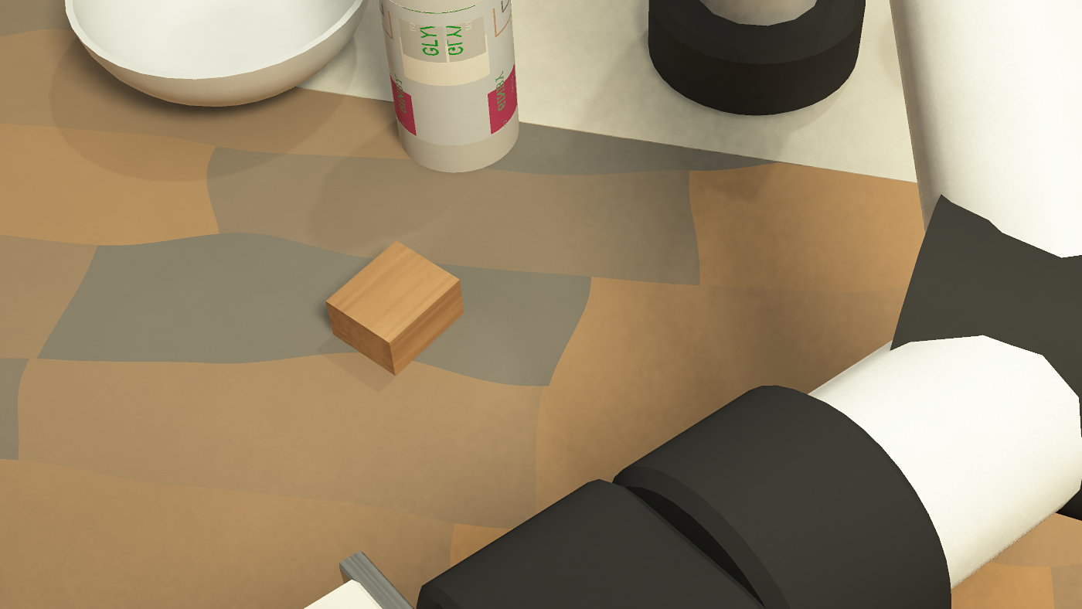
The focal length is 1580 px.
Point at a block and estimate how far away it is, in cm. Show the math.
Pixel: (395, 307)
Edges: (352, 346), (438, 267)
Size in pixels = sqrt((438 - 352)^2 + (346 - 267)^2) = 117 px
Physical size: about 4.2 cm
Distance from the camera = focal length * physical size / size in pixels = 1580 * 4.2 / 117 = 56.7 cm
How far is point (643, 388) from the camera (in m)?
0.555
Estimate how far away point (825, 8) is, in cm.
63.0
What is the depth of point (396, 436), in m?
0.546
